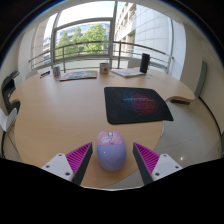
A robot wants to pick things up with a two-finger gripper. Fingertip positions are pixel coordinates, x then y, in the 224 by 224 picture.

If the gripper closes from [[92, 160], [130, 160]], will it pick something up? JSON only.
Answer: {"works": true}

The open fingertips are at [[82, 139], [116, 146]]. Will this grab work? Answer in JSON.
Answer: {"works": false, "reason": "finger_hits_object"}

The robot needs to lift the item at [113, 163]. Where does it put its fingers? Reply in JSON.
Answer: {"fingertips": [[92, 151], [129, 149]]}

